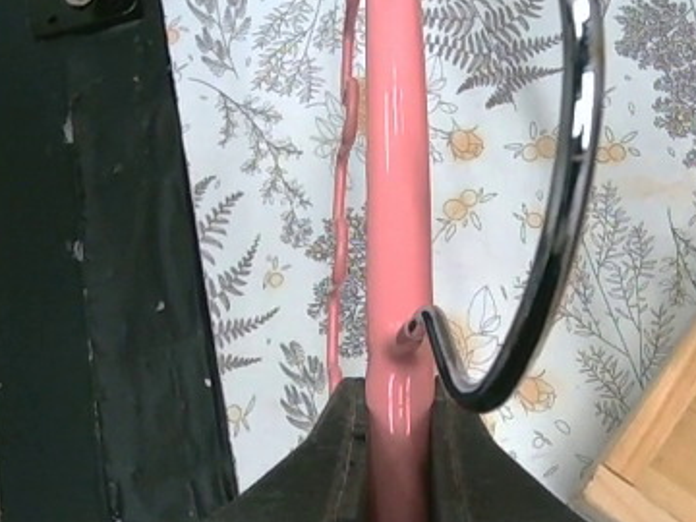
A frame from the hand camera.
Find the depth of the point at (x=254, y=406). Approx. 386 millimeters.
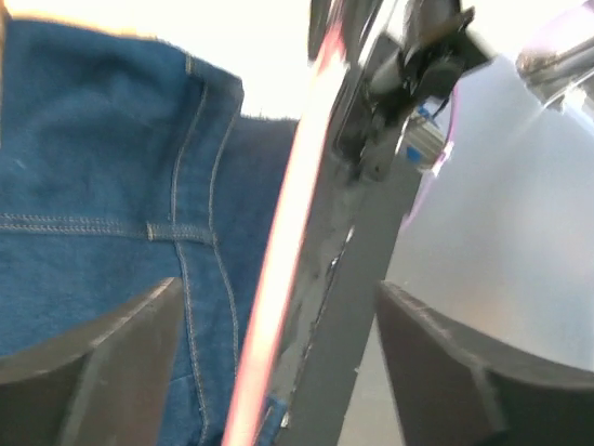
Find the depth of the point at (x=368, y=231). Approx. 444 millimeters.
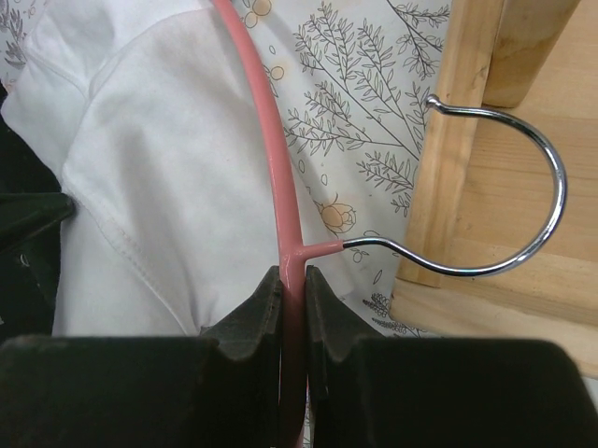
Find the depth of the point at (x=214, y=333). Approx. 81 millimeters.
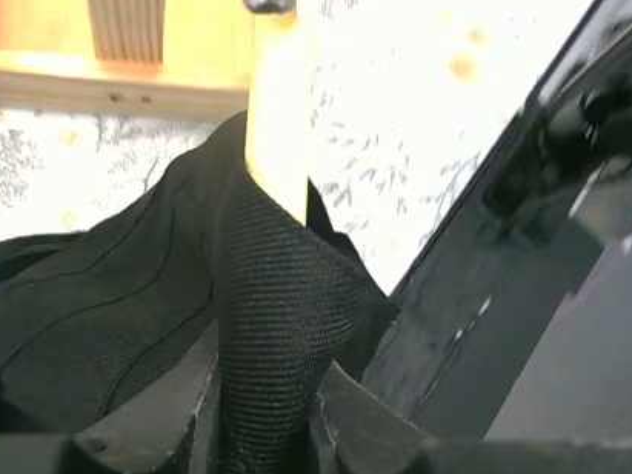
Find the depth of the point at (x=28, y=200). Approx. 420 millimeters.
